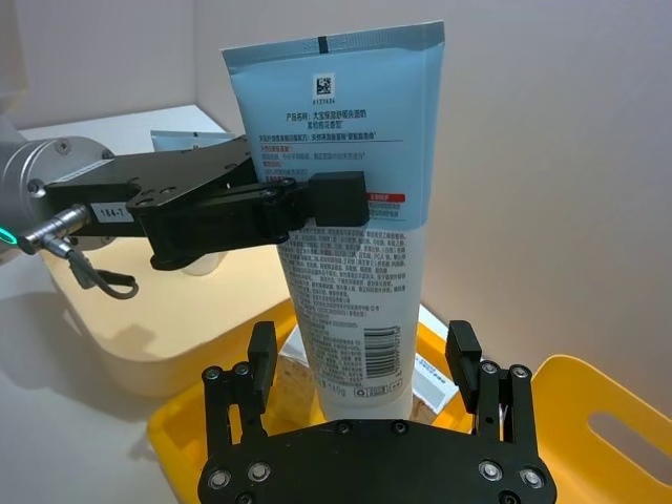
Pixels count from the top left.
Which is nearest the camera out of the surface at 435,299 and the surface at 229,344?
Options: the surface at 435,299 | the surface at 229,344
the surface at 229,344
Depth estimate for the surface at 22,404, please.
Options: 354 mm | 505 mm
354 mm
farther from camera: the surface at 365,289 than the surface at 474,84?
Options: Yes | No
No
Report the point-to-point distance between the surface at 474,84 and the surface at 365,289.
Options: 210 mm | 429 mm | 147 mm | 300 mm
300 mm
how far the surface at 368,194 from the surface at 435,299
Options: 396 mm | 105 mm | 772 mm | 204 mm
396 mm
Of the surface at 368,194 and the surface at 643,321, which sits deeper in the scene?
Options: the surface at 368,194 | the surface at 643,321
the surface at 643,321
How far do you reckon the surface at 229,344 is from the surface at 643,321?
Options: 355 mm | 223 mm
355 mm
